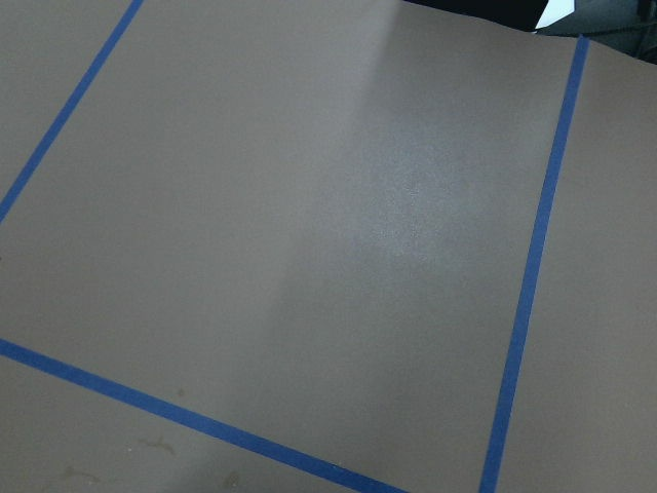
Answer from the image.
In this image, the depth of the surface at 68,383 is roughly 324 mm.
The camera is separated from the surface at 305,121 by 395 mm.
The depth of the surface at 526,92 is 404 mm.
The surface at 307,324 sits 337 mm from the camera.
The surface at 112,232 is at a depth of 362 mm.
